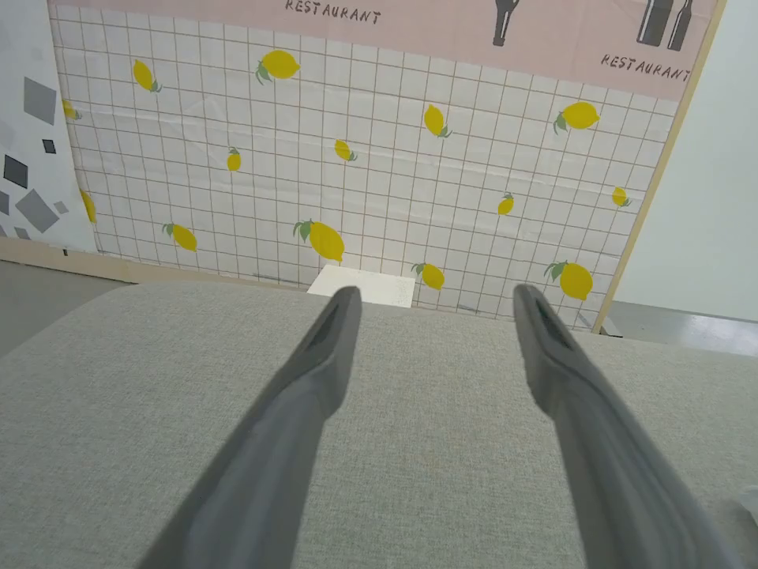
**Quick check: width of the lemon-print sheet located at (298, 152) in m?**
0.45 m.

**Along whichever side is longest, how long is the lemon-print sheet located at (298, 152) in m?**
1.22 m.

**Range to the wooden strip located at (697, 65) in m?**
0.69 m.

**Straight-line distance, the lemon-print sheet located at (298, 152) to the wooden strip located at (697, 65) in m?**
0.78 m.

